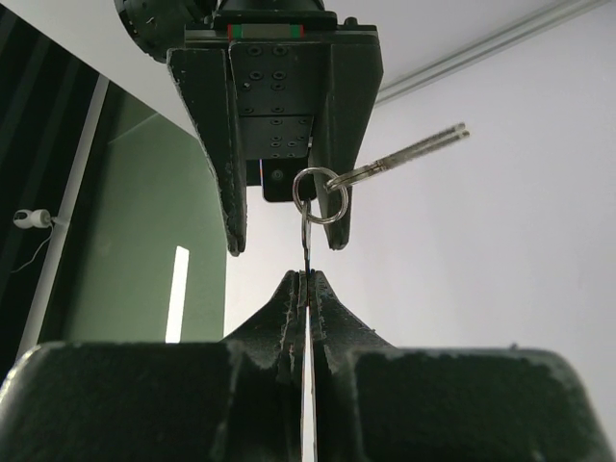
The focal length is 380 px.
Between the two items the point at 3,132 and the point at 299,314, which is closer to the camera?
the point at 299,314

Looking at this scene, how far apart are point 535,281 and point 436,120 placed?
0.382 m

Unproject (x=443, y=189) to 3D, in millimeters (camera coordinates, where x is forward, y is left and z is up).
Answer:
(718, -257, 87)

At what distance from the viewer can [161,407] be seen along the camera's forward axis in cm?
3.1

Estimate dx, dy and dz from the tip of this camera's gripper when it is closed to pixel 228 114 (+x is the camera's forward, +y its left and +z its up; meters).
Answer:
(-0.016, 0.028, 0.061)

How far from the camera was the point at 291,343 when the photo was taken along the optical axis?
0.079 meters

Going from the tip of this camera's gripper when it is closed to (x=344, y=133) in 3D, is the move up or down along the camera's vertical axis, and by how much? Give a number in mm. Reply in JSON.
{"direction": "up", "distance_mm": 55}

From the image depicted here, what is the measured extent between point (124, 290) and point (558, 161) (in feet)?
6.923

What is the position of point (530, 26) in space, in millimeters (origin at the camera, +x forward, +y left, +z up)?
(716, -427, 400)

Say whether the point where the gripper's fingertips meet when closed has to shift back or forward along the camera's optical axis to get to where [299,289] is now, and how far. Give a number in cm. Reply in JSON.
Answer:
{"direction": "back", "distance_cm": 2.8}

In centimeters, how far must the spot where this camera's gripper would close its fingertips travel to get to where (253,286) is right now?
76.6

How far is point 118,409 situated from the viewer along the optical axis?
0.102ft

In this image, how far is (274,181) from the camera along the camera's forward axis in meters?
0.277

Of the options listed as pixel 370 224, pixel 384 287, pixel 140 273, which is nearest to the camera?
pixel 384 287

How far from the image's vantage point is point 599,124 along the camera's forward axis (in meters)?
0.604

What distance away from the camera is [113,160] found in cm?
282.4

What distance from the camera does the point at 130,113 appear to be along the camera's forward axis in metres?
2.882

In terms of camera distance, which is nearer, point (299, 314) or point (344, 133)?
point (299, 314)

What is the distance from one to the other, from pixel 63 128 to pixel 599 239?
309.6cm

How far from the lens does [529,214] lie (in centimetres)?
61.4

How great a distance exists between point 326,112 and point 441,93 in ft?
2.478

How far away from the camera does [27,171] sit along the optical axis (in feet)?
7.770

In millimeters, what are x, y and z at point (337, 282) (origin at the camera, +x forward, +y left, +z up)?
(775, -59, -98)

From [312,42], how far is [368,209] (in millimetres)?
668

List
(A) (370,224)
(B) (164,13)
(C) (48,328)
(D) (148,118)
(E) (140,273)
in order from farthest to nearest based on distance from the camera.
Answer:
(D) (148,118)
(C) (48,328)
(E) (140,273)
(A) (370,224)
(B) (164,13)

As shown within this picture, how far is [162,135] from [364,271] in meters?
2.242

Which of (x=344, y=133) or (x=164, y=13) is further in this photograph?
(x=164, y=13)
